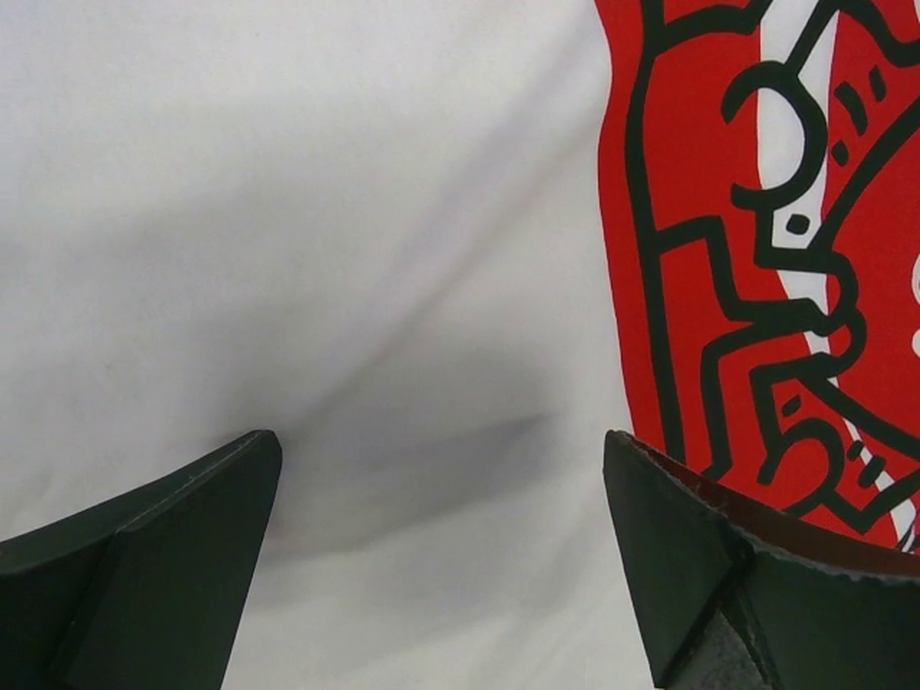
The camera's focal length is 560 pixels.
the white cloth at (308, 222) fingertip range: 65 millimetres
